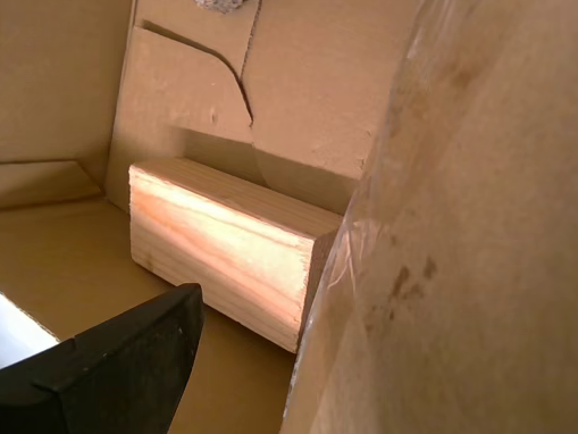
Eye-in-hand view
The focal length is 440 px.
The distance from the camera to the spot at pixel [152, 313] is 89 millimeters.
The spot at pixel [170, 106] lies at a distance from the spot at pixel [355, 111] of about 125 millimeters.
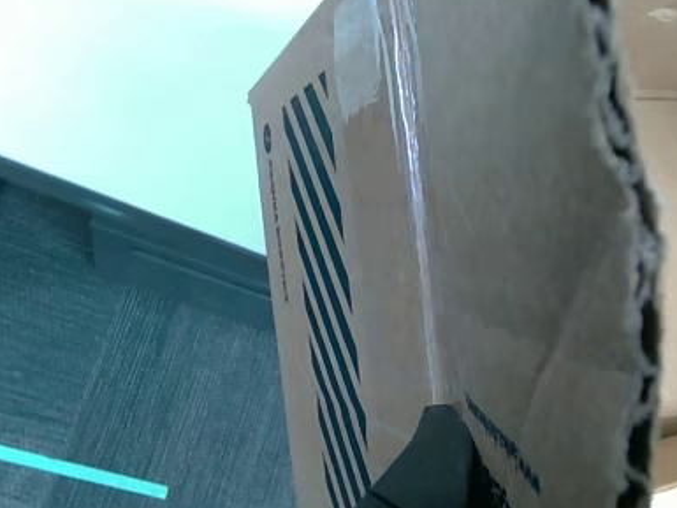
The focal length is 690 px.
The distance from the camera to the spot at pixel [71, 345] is 931 millimeters.
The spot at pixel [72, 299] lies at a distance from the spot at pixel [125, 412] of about 163 millimeters.
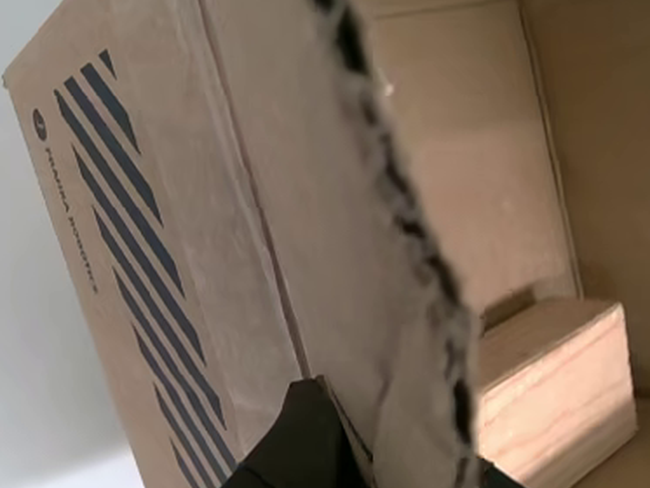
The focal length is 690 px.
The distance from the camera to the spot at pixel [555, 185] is 316 millimeters.
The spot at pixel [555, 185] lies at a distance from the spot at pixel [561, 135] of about 23 millimeters.
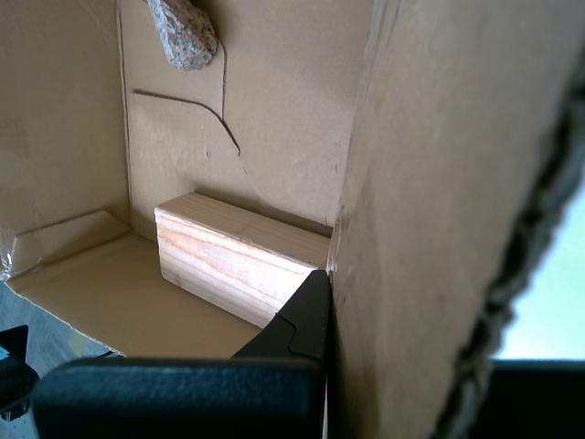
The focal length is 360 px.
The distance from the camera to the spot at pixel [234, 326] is 252 millimeters.
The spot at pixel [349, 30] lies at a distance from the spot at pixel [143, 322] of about 218 millimeters.
